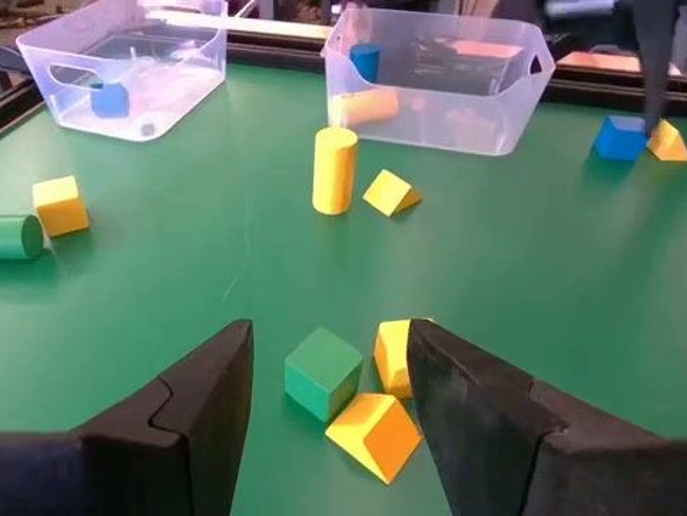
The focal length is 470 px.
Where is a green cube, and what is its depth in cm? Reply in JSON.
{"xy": [324, 371], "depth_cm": 22.9}
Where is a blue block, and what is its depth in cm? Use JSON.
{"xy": [619, 139], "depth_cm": 42.0}
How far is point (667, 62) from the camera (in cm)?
25.8
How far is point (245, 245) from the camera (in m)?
0.344
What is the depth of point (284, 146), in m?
0.444
